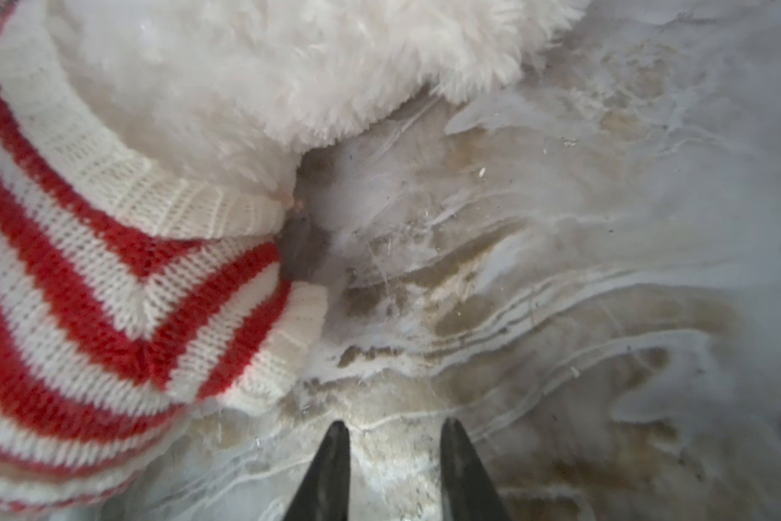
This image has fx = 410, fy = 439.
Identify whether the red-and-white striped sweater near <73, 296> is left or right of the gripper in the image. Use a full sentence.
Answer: With the gripper as reference, the red-and-white striped sweater near <73, 296> sits to the left.
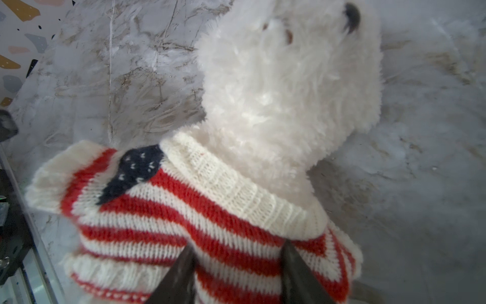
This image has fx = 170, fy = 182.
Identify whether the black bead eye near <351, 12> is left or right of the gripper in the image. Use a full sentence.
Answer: With the gripper as reference, the black bead eye near <351, 12> sits to the right.
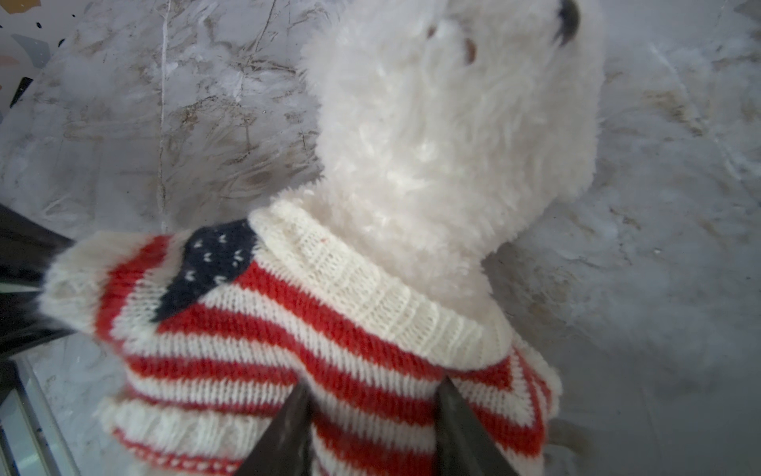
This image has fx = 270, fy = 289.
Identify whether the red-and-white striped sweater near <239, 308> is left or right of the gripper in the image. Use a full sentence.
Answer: With the gripper as reference, the red-and-white striped sweater near <239, 308> sits to the left.
